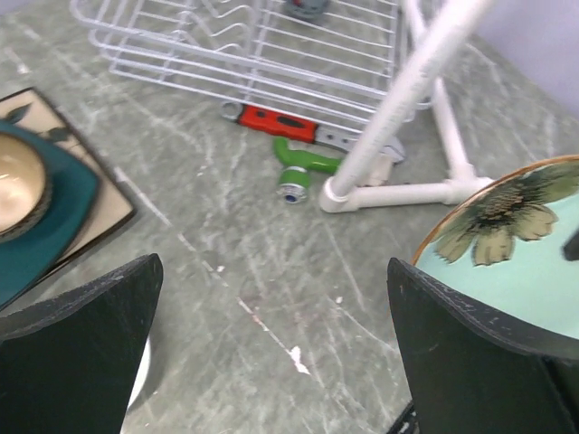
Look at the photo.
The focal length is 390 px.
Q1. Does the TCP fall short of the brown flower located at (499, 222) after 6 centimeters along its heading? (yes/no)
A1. yes

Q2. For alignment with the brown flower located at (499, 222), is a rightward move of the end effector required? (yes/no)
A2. yes

